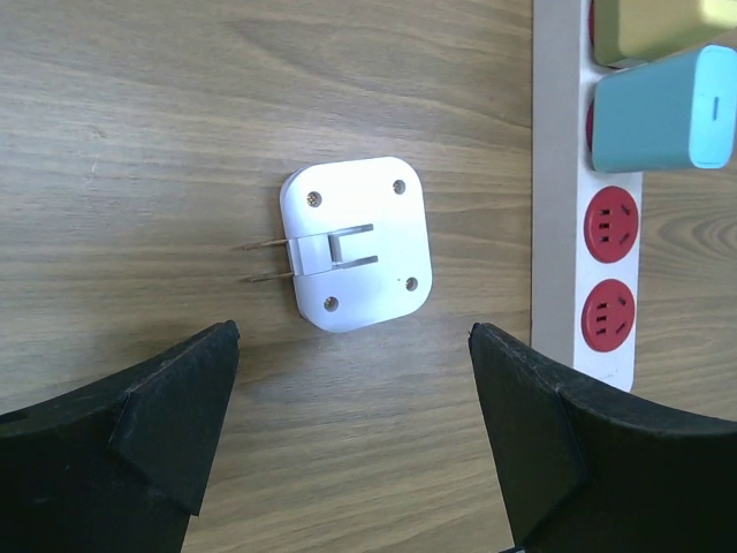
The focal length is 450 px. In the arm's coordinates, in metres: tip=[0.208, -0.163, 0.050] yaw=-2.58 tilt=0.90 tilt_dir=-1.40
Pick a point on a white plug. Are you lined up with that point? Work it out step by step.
White plug: pixel (351, 213)
Spot straight below the gripper: (327, 320)
Error right in the image ≈ 0.009 m
Error up in the image ≈ 0.040 m
Image right, in the arm's axes = (cos(yaw), sin(yaw)) = (cos(-2.58), sin(-2.58)) = (-0.846, -0.533)
Image up, in the arm's axes = (-sin(yaw), cos(yaw)) = (0.533, -0.846)
Move = error right * image right + error up * image up = 0.009 * (-0.846, -0.533) + 0.040 * (0.533, -0.846) = (0.014, -0.039) m
New position = tip + move = (0.208, -0.163) + (0.014, -0.039) = (0.222, -0.202) m
Distance to move = sqrt(0.014^2 + (-0.039)^2) = 0.041 m
Lined up (within 0.02 m)? 0.041 >= 0.02, so no
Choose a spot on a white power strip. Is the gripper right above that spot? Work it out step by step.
White power strip: pixel (567, 271)
Spot straight below the gripper: (327, 320)
Error right in the image ≈ 0.117 m
Error up in the image ≈ 0.016 m
Image right, in the arm's axes = (cos(yaw), sin(yaw)) = (cos(-2.58), sin(-2.58)) = (-0.846, -0.533)
Image up, in the arm's axes = (-sin(yaw), cos(yaw)) = (0.533, -0.846)
Move = error right * image right + error up * image up = 0.117 * (-0.846, -0.533) + 0.016 * (0.533, -0.846) = (-0.090, -0.076) m
New position = tip + move = (0.208, -0.163) + (-0.090, -0.076) = (0.118, -0.239) m
Distance to move = sqrt((-0.090)^2 + (-0.076)^2) = 0.118 m
Lined up (within 0.02 m)? 0.118 >= 0.02, so no
